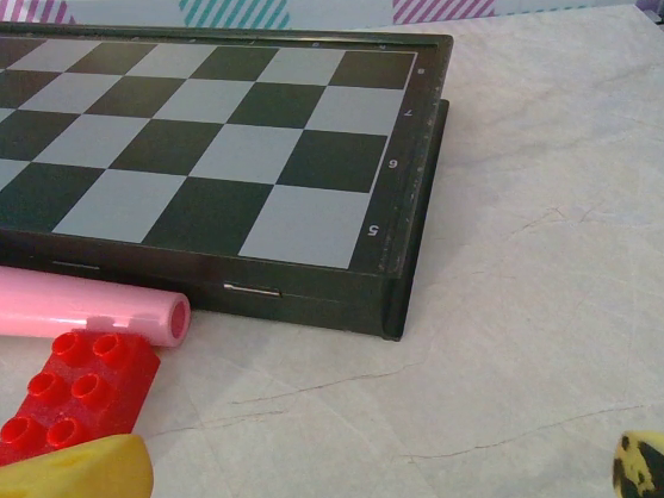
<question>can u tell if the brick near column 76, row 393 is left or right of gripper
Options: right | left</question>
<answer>left</answer>
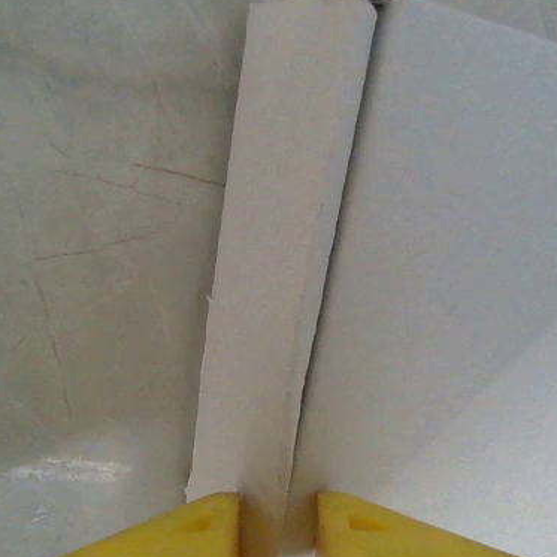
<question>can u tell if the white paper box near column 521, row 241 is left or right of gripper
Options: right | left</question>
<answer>right</answer>
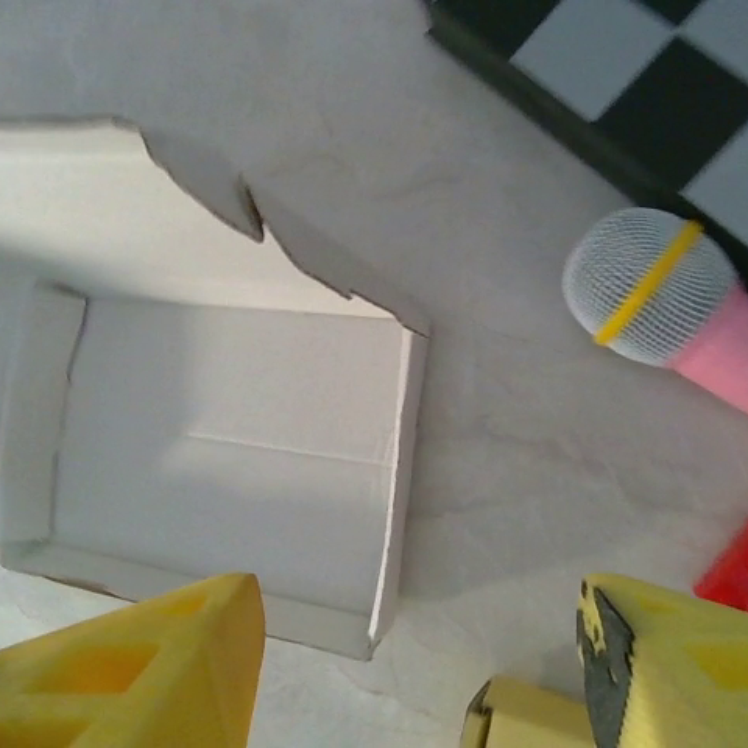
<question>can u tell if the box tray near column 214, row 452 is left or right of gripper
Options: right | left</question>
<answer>left</answer>
